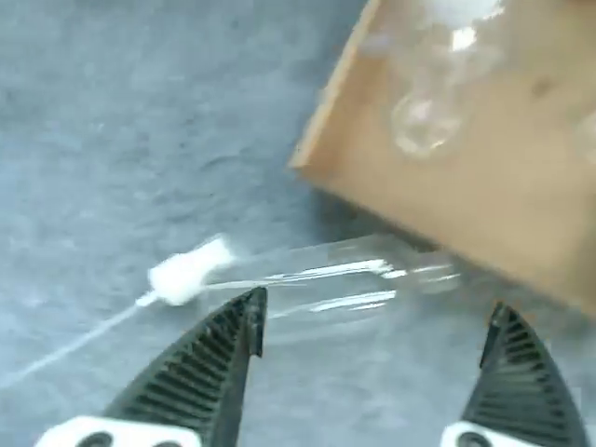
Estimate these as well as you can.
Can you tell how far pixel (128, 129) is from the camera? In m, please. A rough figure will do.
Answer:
0.25 meters
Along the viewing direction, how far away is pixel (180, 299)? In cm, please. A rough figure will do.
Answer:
22 centimeters
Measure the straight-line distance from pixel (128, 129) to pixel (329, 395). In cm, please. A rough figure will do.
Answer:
19 centimeters
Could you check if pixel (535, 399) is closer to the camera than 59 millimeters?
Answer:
No
